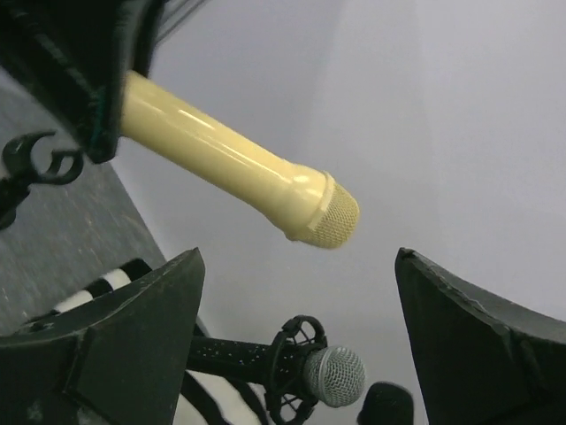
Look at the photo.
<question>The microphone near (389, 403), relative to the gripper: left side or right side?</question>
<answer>right</answer>
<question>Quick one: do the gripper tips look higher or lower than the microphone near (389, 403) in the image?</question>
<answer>higher</answer>
